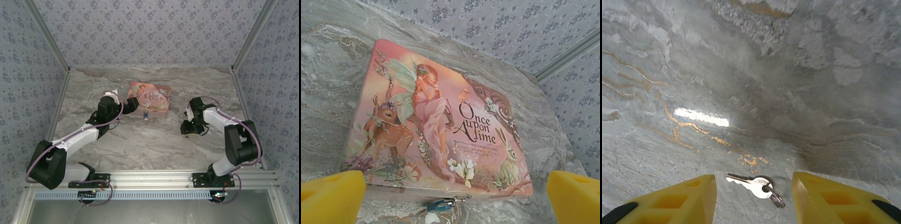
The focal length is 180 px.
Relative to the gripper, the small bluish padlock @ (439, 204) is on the left.
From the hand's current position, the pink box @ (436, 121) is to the left.
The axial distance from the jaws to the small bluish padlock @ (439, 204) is 7.7 cm.
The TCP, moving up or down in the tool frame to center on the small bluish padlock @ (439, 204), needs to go 11.8 cm down.
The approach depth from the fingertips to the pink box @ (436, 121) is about 12.1 cm.
